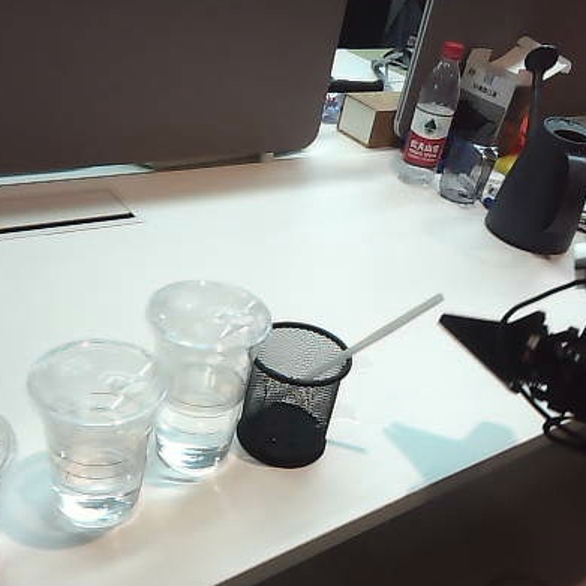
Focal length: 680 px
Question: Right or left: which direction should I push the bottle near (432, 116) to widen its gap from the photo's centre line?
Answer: right

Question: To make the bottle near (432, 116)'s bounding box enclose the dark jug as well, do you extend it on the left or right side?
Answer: right

